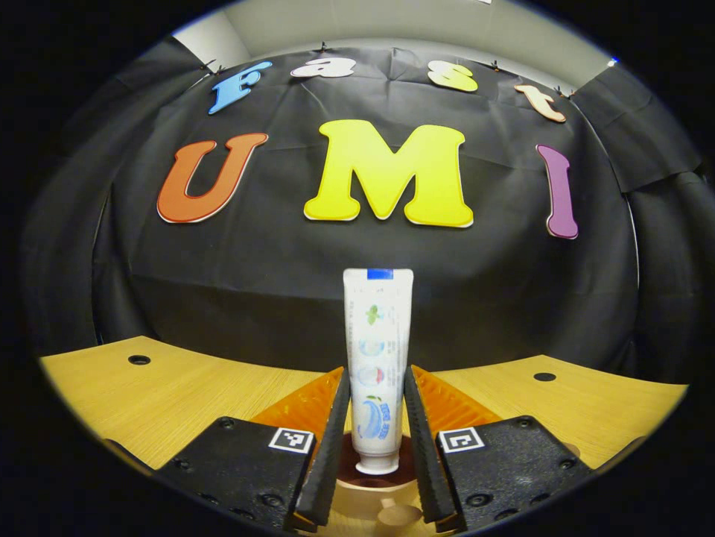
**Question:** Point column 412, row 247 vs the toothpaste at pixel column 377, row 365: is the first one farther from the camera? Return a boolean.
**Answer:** true

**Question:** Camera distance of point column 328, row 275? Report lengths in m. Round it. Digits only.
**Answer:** 0.42

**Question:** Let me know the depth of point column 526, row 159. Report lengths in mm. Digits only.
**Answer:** 466

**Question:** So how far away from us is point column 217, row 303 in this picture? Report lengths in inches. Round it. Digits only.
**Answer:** 16

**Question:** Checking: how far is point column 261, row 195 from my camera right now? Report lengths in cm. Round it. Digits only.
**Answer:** 45

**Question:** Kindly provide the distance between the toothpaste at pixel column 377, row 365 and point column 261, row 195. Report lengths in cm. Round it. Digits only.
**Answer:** 46

